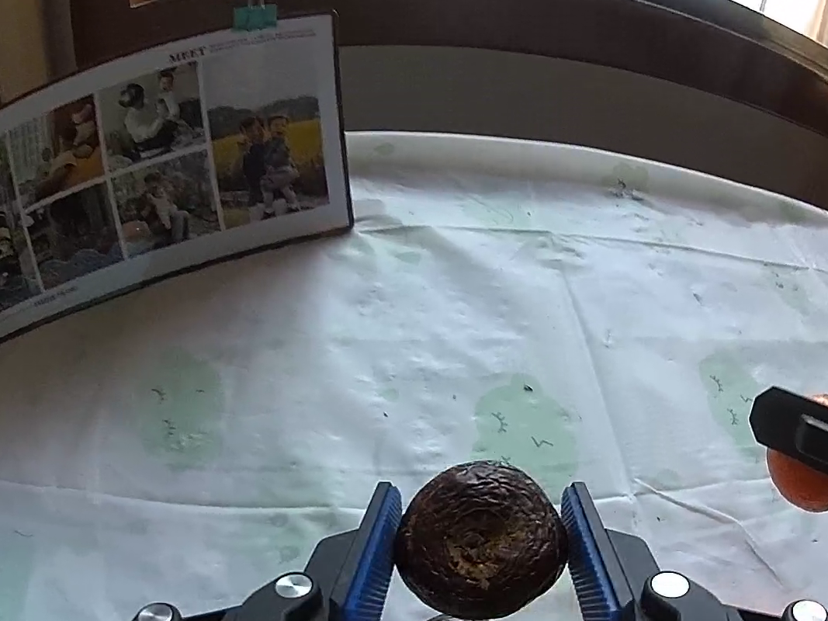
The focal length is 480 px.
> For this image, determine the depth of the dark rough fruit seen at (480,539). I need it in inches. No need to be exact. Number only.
4
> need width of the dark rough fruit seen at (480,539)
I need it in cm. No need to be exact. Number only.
4
